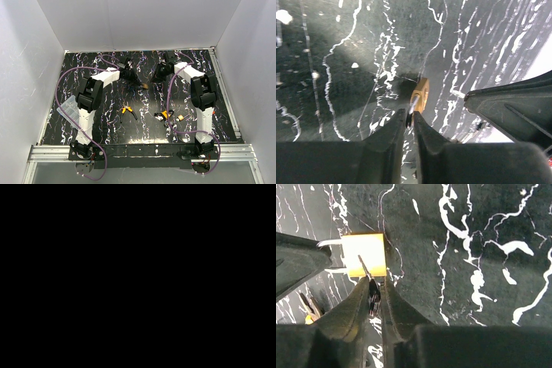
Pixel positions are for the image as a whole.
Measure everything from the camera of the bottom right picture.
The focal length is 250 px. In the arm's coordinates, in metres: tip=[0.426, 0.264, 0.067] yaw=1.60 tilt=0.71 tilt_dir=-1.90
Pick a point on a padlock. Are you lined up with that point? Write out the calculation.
Padlock: pixel (364, 255)
Going straight down, the gripper lands at: (407, 242)
Offset right in the image ~ -0.028 m
Offset up in the image ~ -0.016 m
Image right, in the arm's axes = (cos(yaw), sin(yaw)) = (cos(1.60), sin(1.60)) = (-0.029, 1.000)
Image up, in the arm's axes = (-sin(yaw), cos(yaw)) = (-1.000, -0.029)
Move = offset right * image right + offset up * image up = -0.028 * (-0.029, 1.000) + (-0.016) * (-1.000, -0.029) = (0.017, -0.028) m
New position = tip + move = (0.426, 0.264) + (0.017, -0.028) = (0.443, 0.236) m
Length of the move = sqrt(0.017**2 + (-0.028)**2) = 0.033 m
Lined up (within 0.02 m)? 0.033 >= 0.02, so no
